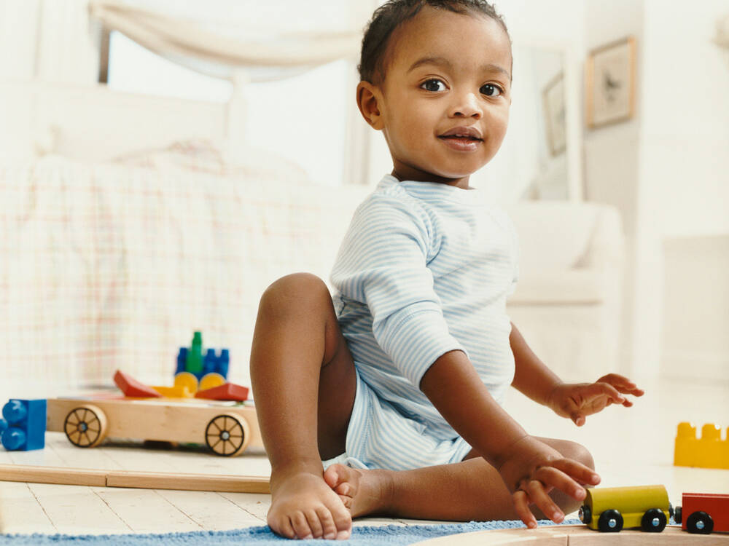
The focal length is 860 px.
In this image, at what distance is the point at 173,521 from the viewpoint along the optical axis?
2.27 feet

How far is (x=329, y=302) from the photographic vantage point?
0.77 meters

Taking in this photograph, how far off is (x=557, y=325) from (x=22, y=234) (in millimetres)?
1815

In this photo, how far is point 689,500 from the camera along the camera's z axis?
2.04 ft

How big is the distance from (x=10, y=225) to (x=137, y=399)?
916 millimetres

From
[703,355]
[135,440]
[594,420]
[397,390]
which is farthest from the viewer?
[703,355]

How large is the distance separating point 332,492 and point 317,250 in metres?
1.57

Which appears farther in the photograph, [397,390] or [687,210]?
[687,210]

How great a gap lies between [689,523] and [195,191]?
169cm

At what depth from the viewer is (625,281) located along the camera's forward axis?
3.73m

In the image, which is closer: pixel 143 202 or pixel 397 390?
pixel 397 390

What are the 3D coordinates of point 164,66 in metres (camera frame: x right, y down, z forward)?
(-0.86, -0.89, 3.70)

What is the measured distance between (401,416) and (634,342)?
9.90 feet

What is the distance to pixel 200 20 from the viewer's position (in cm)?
358

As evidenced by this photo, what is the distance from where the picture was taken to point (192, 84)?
375 centimetres

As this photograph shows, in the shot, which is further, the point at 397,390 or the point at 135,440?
the point at 135,440

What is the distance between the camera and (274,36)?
3.69 m

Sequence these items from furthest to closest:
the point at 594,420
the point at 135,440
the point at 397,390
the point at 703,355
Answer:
the point at 703,355 → the point at 594,420 → the point at 135,440 → the point at 397,390

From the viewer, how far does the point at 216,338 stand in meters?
2.07

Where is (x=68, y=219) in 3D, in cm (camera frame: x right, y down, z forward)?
(-69, -13, 200)

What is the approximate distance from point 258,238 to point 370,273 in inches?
56.3

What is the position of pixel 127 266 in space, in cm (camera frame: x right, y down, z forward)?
(-56, -2, 202)

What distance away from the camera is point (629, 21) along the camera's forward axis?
3.77 metres
